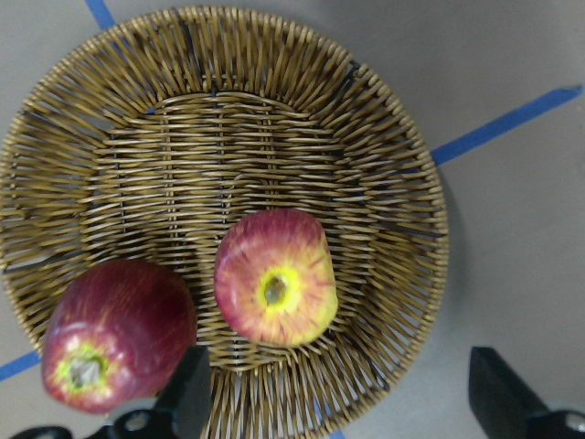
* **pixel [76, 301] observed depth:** 22.4 centimetres
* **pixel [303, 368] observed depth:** 29.3 centimetres
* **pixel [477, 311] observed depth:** 29.4 centimetres
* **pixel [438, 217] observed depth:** 23.8 centimetres
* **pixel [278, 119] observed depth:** 25.9 centimetres
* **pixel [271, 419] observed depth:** 28.3 centimetres
